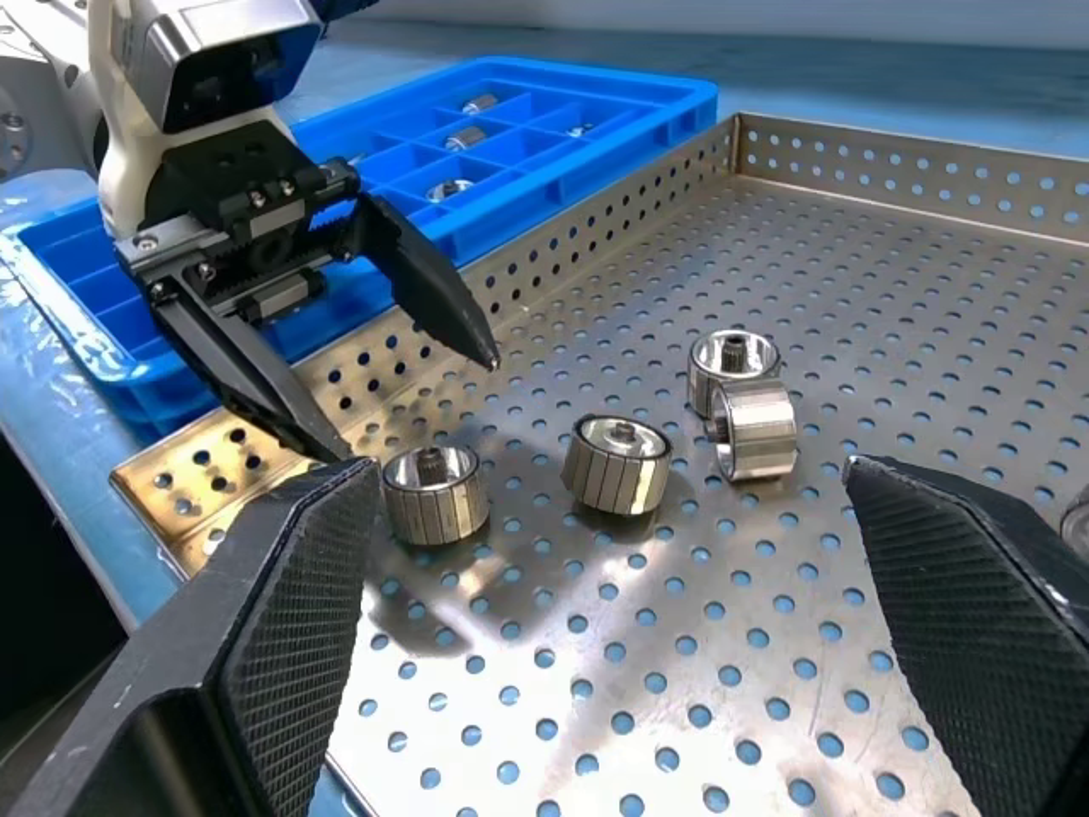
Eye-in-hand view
Prompt: Relative to the camera, what is the 3D location of the metal roller? Give three values in centimeters along the axes x forward, y left, z up.
Response: (21.3, -2.6, -1.5)

